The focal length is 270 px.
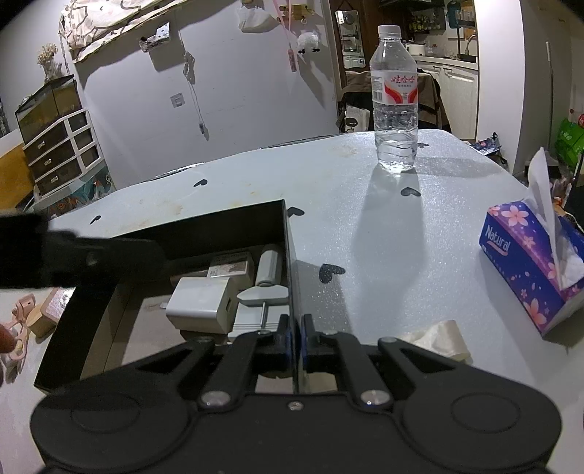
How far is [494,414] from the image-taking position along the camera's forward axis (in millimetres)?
40

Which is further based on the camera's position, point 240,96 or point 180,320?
point 240,96

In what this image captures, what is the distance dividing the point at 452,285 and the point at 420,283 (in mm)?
31

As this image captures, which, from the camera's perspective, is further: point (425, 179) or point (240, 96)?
point (240, 96)

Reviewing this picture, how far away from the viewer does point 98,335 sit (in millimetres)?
192

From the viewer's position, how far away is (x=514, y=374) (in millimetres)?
136

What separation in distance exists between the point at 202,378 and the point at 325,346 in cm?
4.3

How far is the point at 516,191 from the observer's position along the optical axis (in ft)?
0.968

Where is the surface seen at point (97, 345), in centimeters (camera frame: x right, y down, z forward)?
(-18.2, 8.4, 18.7)

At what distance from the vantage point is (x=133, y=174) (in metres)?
1.095

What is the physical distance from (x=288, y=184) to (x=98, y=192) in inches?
42.68

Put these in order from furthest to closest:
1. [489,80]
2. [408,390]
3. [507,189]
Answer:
[489,80]
[507,189]
[408,390]

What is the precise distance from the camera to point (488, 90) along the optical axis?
113.3 centimetres

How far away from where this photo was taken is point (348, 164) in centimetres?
41.2

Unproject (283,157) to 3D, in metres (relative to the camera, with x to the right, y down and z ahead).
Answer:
(-0.027, -0.174, 0.475)

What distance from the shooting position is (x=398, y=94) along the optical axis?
0.300 metres

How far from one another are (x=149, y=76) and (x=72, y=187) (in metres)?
0.560

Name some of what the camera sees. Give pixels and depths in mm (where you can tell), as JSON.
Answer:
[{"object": "small carton", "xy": [230, 266], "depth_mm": 238}, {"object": "water bottle", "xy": [395, 102]}, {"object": "white cylinder", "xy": [269, 264], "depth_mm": 224}, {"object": "wooden block", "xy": [51, 310]}, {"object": "crumpled tissue", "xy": [438, 339], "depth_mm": 164}, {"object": "purple tissue box", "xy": [529, 259], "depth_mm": 156}]
